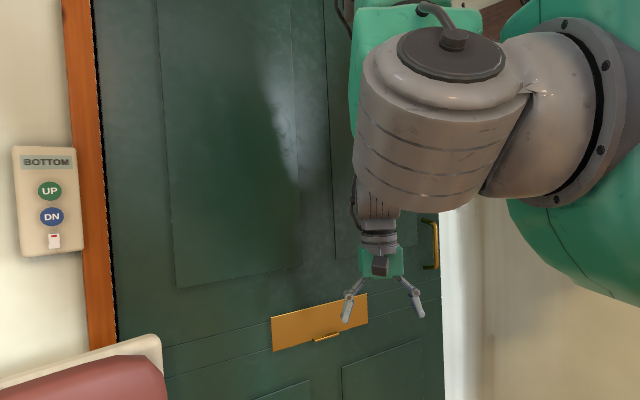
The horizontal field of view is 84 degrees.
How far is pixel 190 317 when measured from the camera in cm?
70.3

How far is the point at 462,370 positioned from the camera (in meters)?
1.155

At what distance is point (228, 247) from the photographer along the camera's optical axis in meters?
0.734

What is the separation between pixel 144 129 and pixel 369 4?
1.680 ft

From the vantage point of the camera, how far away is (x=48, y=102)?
572mm

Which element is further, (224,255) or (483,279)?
(483,279)

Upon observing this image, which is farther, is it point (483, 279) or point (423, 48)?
point (483, 279)

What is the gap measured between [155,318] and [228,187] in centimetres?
28.6

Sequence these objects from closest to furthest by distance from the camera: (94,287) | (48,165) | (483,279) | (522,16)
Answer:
(522,16) → (48,165) → (94,287) → (483,279)

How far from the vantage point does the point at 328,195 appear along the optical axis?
86.4 cm

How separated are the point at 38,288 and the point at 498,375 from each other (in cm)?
117.8

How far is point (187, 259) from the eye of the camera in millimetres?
693

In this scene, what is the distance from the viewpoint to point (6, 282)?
0.538 meters

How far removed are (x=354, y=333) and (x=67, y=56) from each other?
834 millimetres

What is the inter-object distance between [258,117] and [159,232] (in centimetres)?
30.9

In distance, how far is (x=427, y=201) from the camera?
244mm

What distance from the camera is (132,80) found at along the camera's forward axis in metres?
0.646

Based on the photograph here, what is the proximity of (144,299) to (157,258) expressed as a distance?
0.256ft

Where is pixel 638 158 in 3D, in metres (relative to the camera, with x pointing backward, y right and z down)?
(-0.206, 0.185, -0.024)

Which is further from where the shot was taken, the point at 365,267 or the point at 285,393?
the point at 285,393

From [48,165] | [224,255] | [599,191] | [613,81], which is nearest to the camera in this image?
[613,81]

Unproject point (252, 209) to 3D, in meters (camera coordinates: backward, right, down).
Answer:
(-0.760, -0.145, 0.020)

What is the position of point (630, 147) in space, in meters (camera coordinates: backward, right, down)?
(-0.206, 0.181, -0.031)
